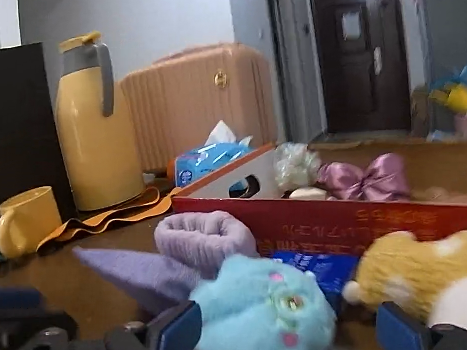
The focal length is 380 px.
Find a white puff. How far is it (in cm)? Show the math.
Location: (297, 163)
Edges: (274, 168), (321, 164)
Apparent size = √((321 - 274)² + (168 - 164)²) = 47 px
True size ≈ 6.1 cm
Distance from the camera = focal length × true size / apparent size = 380 × 6.1 / 47 = 49.3 cm
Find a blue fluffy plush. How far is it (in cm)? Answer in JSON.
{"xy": [267, 322], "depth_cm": 20.5}
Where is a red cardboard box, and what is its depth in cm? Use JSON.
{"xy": [390, 221], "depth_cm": 27.0}
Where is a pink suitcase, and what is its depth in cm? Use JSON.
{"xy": [199, 98], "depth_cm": 66.3}
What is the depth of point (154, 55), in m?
2.937
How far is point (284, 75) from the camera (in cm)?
384.3
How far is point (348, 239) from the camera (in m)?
0.290
